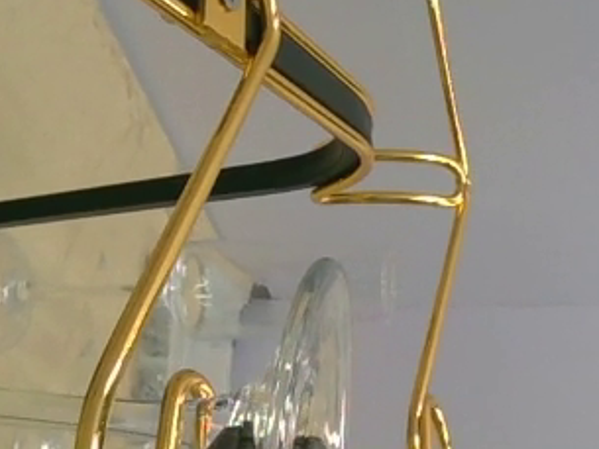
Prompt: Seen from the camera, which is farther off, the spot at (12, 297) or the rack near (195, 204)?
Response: The spot at (12, 297)

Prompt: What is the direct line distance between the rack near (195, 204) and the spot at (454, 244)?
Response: 168 millimeters

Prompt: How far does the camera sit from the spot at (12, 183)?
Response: 552 millimeters

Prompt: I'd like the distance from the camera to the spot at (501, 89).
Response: 726 millimeters

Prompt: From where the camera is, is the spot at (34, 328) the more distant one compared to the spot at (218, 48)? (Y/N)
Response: Y

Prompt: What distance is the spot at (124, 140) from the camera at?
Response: 727 millimeters

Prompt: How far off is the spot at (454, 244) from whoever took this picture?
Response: 307 millimeters

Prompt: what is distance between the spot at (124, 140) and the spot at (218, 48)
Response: 563 millimeters

